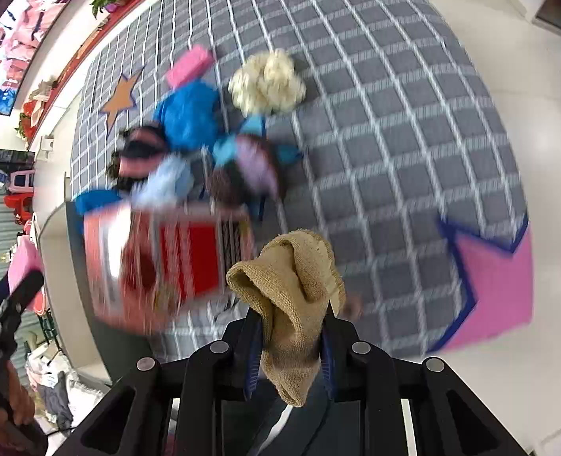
Q: How far is pixel column 486, row 186 from me, looking through this camera? Answer in a sentence.
A: In camera coordinates, pixel column 486, row 186 has a depth of 16.9 centimeters.
Q: Pixel column 213, row 110: how much farther than pixel column 203, row 293? Answer in a sentence.
A: Seen from the camera, pixel column 213, row 110 lies further off than pixel column 203, row 293 by about 9.7 centimeters.
Q: Guess how far the tan cloth located at column 291, row 304 is from the lens. Answer in a sentence.
A: Seen from the camera, the tan cloth located at column 291, row 304 lies at a depth of 9.4 centimeters.
Q: am i right that pixel column 106, row 360 is further from camera than pixel column 408, row 263
(yes/no)
A: yes
